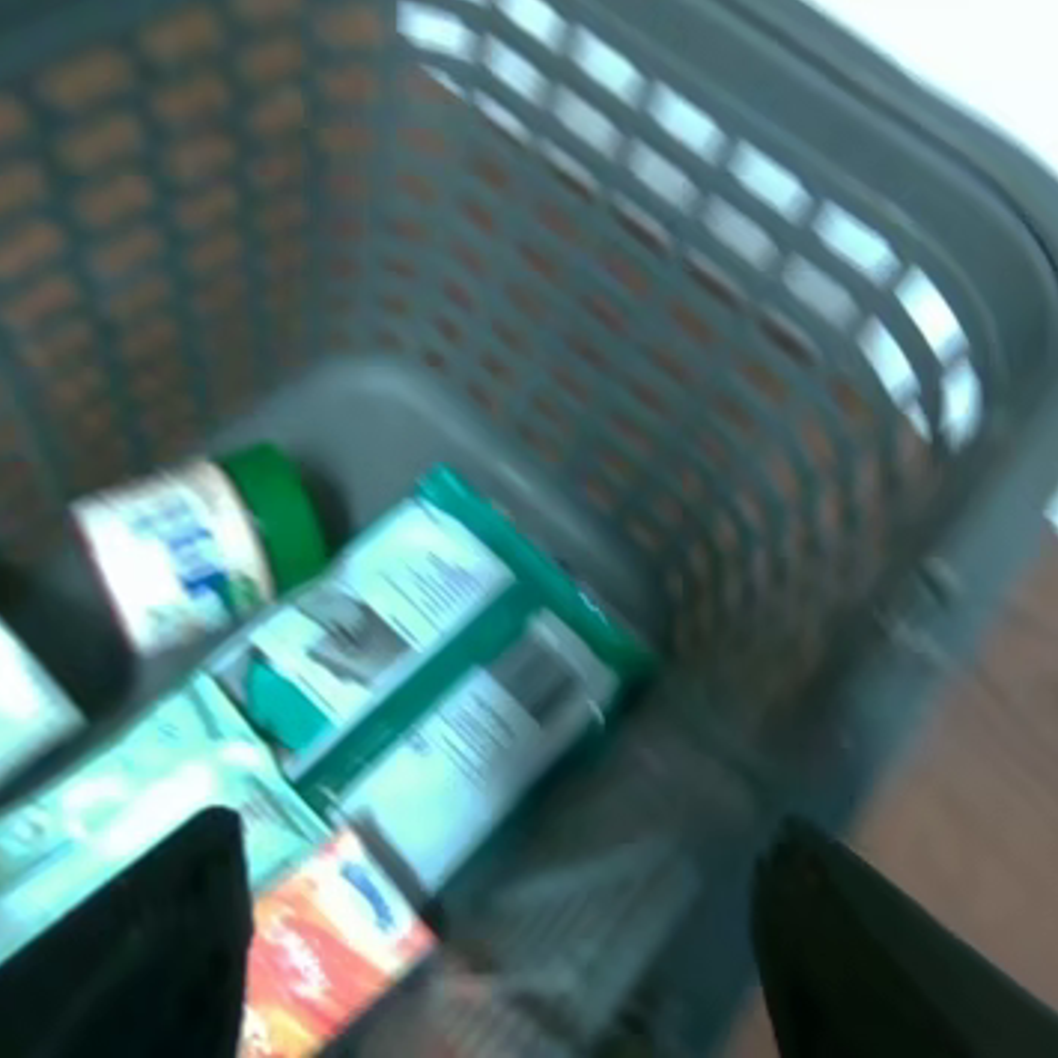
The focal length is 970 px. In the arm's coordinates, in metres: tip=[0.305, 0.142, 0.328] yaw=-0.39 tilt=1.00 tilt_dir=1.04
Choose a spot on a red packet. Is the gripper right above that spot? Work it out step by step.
Red packet: at (344, 937)
Where the gripper would land: (322, 1024)
Offset right in the image: about 0.005 m
Offset up in the image: about 0.028 m
Image right, in the arm's axes = (cos(yaw), sin(yaw)) = (cos(-0.39), sin(-0.39)) = (0.925, -0.380)
Image up, in the arm's axes = (-sin(yaw), cos(yaw)) = (0.380, 0.925)
Move = offset right * image right + offset up * image up = 0.005 * (0.925, -0.380) + 0.028 * (0.380, 0.925) = (0.015, 0.024) m
Goal = tip + move = (0.305, 0.142) + (0.015, 0.024) = (0.320, 0.166) m
Distance to move = sqrt(0.015^2 + 0.024^2) = 0.028 m
Lined up (within 0.02 m)? 0.028 >= 0.02, so no
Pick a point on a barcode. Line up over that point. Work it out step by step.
Barcode: at (534, 672)
Where the gripper would land: (322, 1024)
Offset right in the image: about 0.080 m
Offset up in the image: about 0.142 m
Image right, in the arm's axes = (cos(yaw), sin(yaw)) = (cos(-0.39), sin(-0.39)) = (0.925, -0.380)
Image up, in the arm's axes = (-sin(yaw), cos(yaw)) = (0.380, 0.925)
Move = offset right * image right + offset up * image up = 0.080 * (0.925, -0.380) + 0.142 * (0.380, 0.925) = (0.128, 0.101) m
Goal = tip + move = (0.305, 0.142) + (0.128, 0.101) = (0.433, 0.243) m
Distance to move = sqrt(0.128^2 + 0.101^2) = 0.163 m
Lined up to begin with (within 0.02 m)? 0.163 >= 0.02, so no
